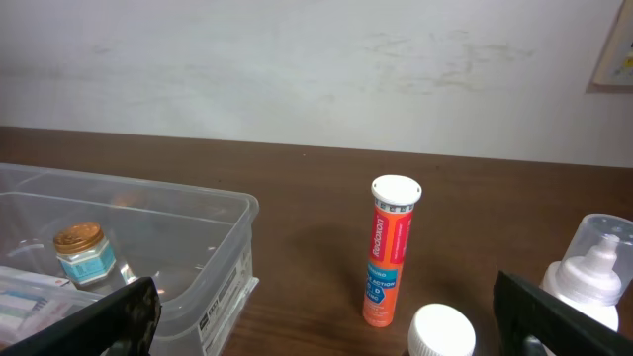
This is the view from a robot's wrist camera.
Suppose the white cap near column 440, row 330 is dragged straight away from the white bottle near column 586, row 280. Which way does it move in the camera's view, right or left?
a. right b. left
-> b. left
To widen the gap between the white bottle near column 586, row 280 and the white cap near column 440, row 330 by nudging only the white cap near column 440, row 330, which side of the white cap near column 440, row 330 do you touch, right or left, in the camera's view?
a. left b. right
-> b. right
